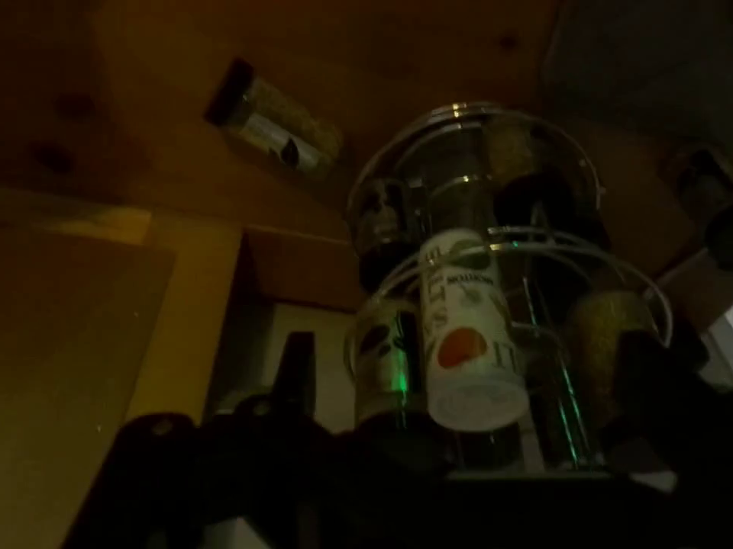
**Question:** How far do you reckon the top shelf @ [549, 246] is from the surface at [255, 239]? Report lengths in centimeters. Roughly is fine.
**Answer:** Close to 28 centimeters.

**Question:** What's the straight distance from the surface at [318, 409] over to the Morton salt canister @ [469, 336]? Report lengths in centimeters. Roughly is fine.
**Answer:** It comes to 29 centimeters.

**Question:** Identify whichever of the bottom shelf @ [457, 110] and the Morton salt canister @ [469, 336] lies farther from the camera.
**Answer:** The bottom shelf, by depth.

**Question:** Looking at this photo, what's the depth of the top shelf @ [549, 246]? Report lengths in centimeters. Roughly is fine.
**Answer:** About 28 centimeters.

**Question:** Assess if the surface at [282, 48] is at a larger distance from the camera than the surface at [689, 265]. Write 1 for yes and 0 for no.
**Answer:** 0

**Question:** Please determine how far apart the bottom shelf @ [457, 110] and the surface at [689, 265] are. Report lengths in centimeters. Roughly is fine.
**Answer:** That's roughly 27 centimeters.

